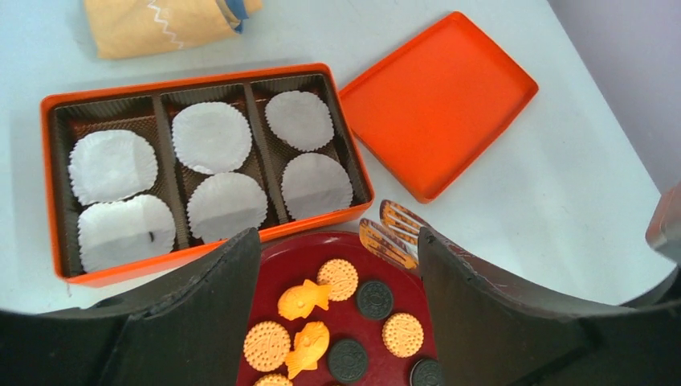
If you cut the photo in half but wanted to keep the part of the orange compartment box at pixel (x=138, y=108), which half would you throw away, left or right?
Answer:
Right.
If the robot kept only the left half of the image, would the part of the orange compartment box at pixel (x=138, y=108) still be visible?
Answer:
Yes.
